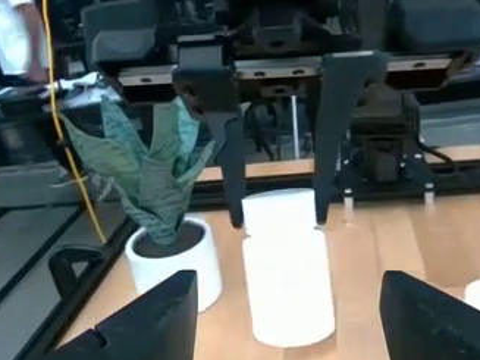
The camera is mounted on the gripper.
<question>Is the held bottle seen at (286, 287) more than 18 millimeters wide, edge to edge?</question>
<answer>yes</answer>
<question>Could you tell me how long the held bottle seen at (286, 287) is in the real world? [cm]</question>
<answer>Somewhere around 7.3 centimeters.</answer>
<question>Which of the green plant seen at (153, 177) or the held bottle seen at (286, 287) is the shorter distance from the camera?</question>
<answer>It looks like the held bottle is nearer.</answer>
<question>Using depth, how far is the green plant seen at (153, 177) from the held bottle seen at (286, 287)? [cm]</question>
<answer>approx 24.2 centimeters</answer>
